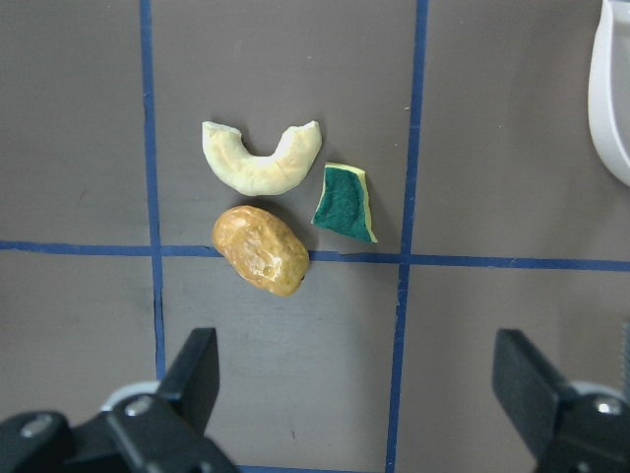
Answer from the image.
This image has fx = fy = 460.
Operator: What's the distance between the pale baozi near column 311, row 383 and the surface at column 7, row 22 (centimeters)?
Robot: No pale baozi in this image
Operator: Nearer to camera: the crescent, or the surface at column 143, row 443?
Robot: surface at column 143, row 443
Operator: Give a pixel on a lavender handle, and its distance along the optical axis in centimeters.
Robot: Lavender handle not found
